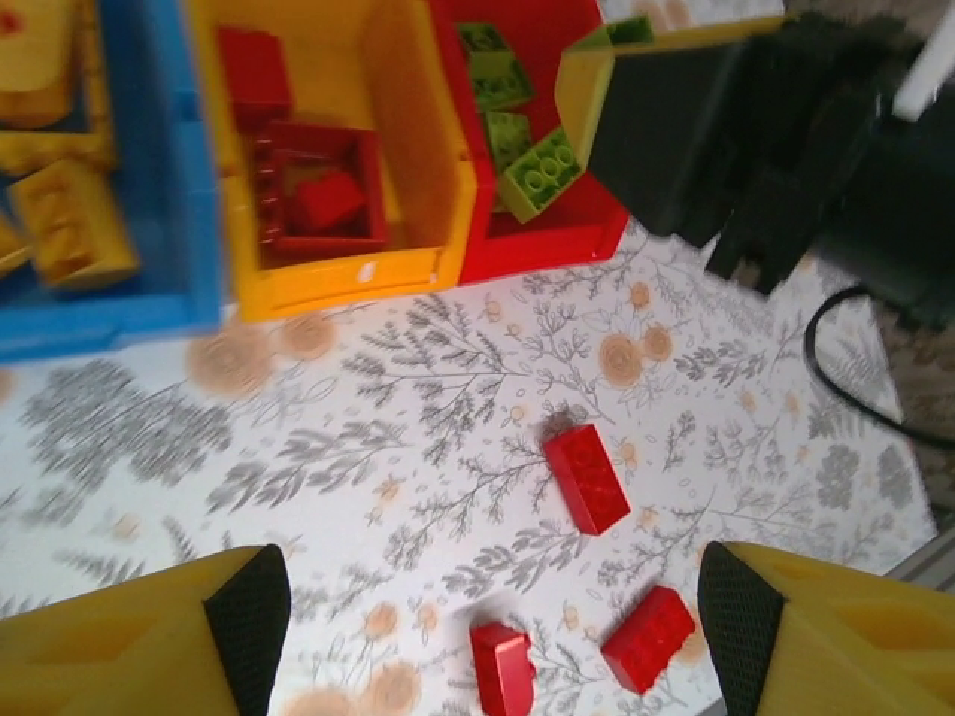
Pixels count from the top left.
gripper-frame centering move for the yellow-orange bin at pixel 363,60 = left 0.08 m; up 0.08 m
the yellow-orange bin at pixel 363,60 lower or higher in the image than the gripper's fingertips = higher
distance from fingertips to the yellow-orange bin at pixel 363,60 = 0.35 m
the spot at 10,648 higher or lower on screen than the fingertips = lower
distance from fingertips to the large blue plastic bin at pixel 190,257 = 0.18 m
